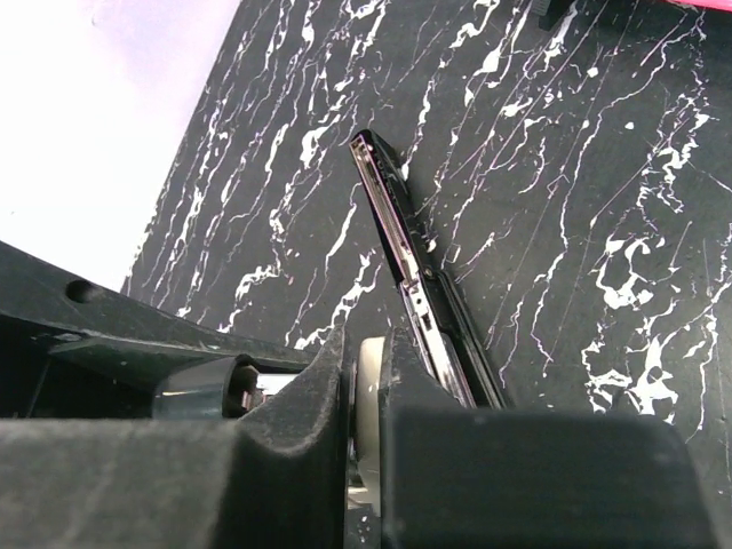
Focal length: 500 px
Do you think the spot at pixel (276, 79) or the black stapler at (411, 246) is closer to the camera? The black stapler at (411, 246)
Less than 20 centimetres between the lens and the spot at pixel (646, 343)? No
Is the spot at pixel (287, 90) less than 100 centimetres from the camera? Yes
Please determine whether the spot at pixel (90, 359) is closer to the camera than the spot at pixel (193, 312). Yes
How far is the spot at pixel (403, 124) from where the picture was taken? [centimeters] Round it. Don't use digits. Forty centimetres
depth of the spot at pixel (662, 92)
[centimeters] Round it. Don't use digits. Twenty-eight centimetres
